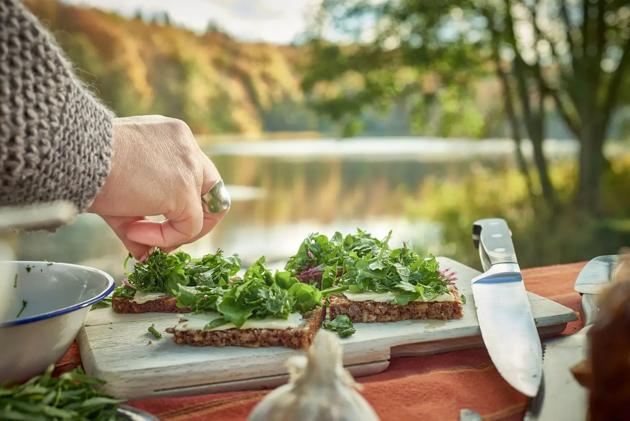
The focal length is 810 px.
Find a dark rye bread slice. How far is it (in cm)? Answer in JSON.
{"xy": [256, 334], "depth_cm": 70.6}
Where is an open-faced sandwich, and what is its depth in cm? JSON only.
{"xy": [250, 311], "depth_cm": 70.5}
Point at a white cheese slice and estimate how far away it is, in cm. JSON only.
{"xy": [248, 324], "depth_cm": 70.8}
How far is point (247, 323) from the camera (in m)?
0.708
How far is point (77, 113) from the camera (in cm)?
64.9
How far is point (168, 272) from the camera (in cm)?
82.6
